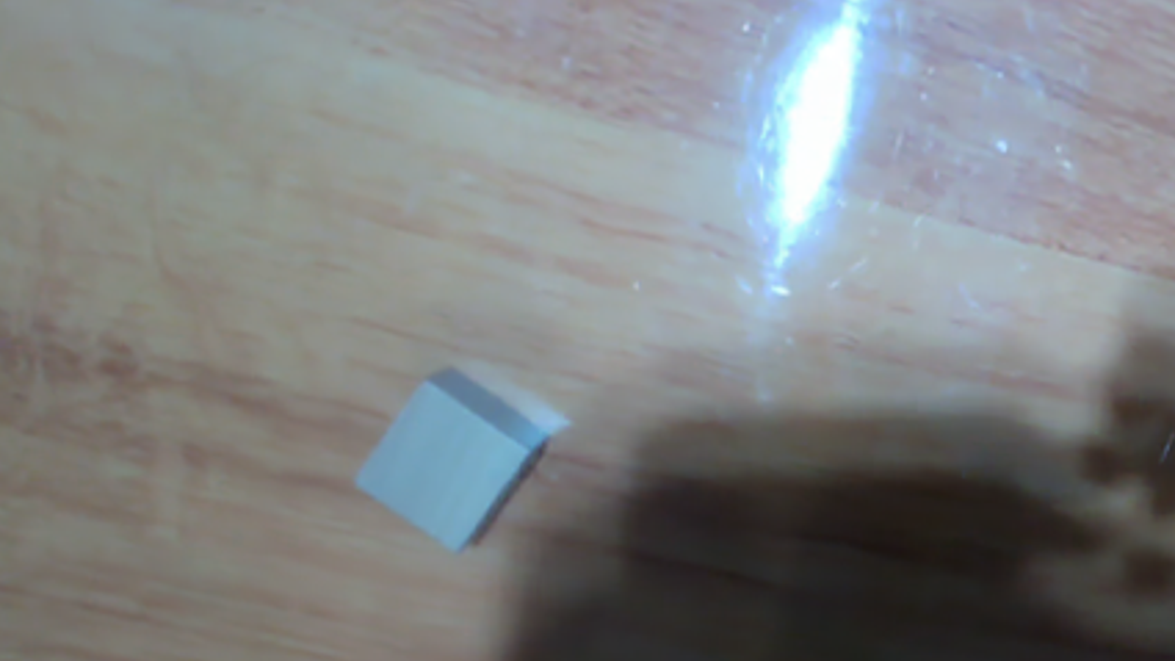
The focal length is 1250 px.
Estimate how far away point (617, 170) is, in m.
0.30
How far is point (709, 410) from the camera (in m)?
0.31
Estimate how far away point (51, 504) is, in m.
0.32
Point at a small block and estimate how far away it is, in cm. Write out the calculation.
Pixel: (460, 446)
Endpoints: (402, 410), (509, 488)
Size in pixels = √((509 - 402)² + (488 - 410)²) = 132 px
Physical size ≈ 3.0 cm
Depth = focal length · physical size / size in pixels = 1250 · 3.0 / 132 = 28.4 cm
